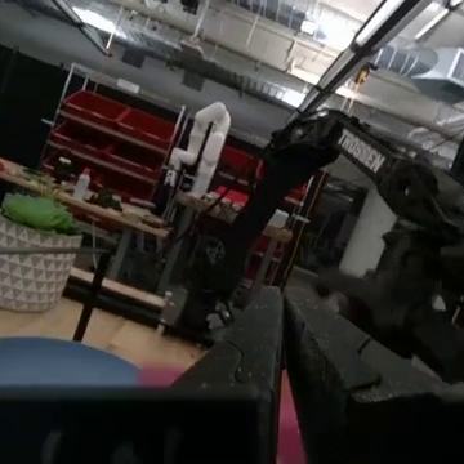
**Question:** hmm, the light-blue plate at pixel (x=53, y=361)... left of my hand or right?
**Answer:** left

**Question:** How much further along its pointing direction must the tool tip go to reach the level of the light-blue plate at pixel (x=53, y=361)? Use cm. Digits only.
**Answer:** 22.9

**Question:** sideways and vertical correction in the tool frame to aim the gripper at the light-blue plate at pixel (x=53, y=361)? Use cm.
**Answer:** left 19.5 / down 18.9

